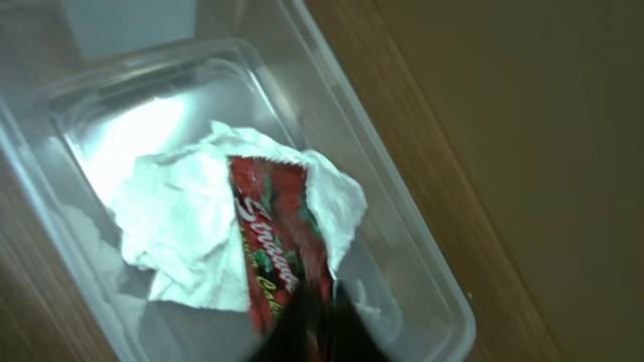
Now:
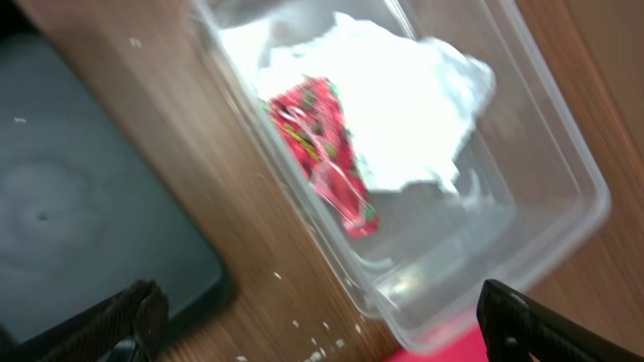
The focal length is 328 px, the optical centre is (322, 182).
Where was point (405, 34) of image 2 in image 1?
[290, 144]
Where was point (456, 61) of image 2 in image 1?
[333, 177]
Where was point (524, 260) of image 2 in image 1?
out of view
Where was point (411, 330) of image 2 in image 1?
out of view
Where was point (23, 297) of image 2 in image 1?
out of view
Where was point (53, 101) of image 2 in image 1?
out of view
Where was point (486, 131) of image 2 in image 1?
[370, 242]
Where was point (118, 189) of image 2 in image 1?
out of view
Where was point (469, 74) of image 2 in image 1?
[345, 190]
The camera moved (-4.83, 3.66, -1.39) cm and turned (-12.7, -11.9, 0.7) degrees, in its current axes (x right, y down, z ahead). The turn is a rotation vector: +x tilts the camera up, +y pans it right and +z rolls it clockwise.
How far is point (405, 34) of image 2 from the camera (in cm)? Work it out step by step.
In image 1: (290, 144)
Lens distortion: small
Without the rotation = (290, 144) rotated by (12.7, 11.9, -0.7) degrees = (358, 67)
Disparity in x = 358 - 405 = -47 px
Pixels from centre = 358 - 322 = 36 px
Depth = (focal length × move right - pixels from centre × move ahead) / disparity = (328 × (-4.83) - 36 × (-1.39)) / (-47) = (-1584.24 - (-50.04)) / (-47) = -1534.2 / (-47) = 32.6 cm
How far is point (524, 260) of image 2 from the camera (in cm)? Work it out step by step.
In image 1: out of view, so can't triangulate
Depth ≈ 22.2 cm
